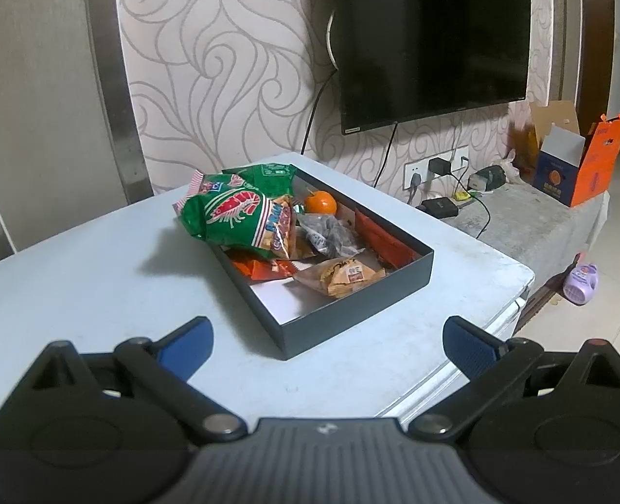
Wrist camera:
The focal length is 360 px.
**Question:** Which has the larger depth value, the black TV near (434,25) or the dark grey open box near (362,316)?
**Answer:** The black TV

**Question:** Which has the larger depth value, the wrapped pastry near (340,275) or the point at (379,122)?
**Answer:** The point at (379,122)

**Question:** Which has the larger depth value, the point at (306,397) or the green prawn-cracker bag near (236,214)?
**Answer:** The green prawn-cracker bag near (236,214)

